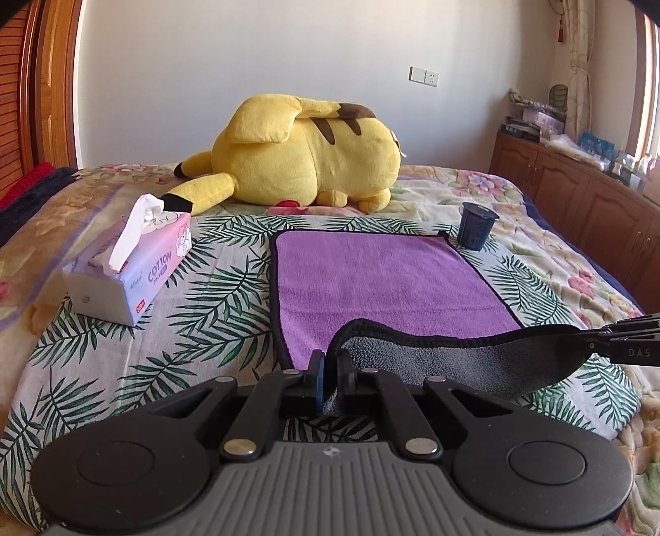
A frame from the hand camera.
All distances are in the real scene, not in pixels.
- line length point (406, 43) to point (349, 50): 310mm
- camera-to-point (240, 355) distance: 232mm
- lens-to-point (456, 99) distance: 1387mm
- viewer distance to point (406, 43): 1175mm
